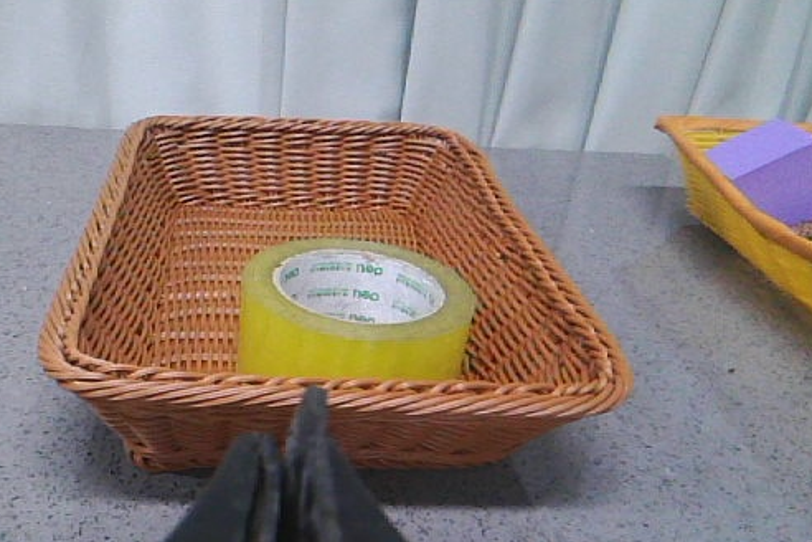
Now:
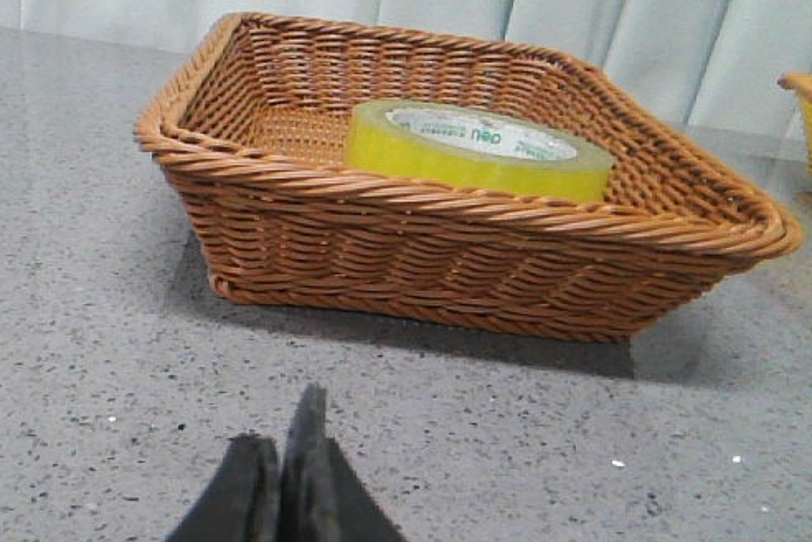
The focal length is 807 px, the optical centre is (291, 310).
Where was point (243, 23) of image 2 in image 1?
[148, 131]
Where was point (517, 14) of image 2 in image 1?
[413, 67]
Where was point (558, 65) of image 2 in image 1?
[446, 144]
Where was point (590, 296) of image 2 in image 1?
[458, 442]
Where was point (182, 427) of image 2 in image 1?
out of view
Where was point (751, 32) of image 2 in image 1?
[634, 63]
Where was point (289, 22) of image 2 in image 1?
[192, 123]
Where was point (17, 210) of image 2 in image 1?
out of view
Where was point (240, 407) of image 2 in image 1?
out of view
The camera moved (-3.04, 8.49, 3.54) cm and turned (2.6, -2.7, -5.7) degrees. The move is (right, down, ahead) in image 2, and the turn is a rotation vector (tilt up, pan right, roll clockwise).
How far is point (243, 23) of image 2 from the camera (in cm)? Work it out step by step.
In image 1: (148, 131)
Lens distortion: small
Corrected for the turn = (148, 131) rotated by (-2.6, 2.7, 5.7) degrees = (204, 159)
Disparity in y = 159 - 23 = 136 px
Pixels from centre = 159 - 310 = -151 px
Depth = (focal length · move down - pixels from centre · move ahead) / disparity = (807 · 8.49 - (-151) · 3.54) / 136 = (6851.43 - (-534.54)) / 136 = 7385.97 / 136 = 54.3 cm
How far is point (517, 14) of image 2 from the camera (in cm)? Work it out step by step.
In image 1: (413, 67)
Lens distortion: small
Corrected for the turn = (413, 67) rotated by (-2.6, 2.7, 5.7) degrees = (472, 119)
Disparity in y = 119 - 14 = 105 px
Pixels from centre = 119 - 310 = -191 px
Depth = (focal length · move down - pixels from centre · move ahead) / disparity = (807 · 8.49 - (-191) · 3.54) / 105 = (6851.43 - (-676.14)) / 105 = 7527.57 / 105 = 71.7 cm
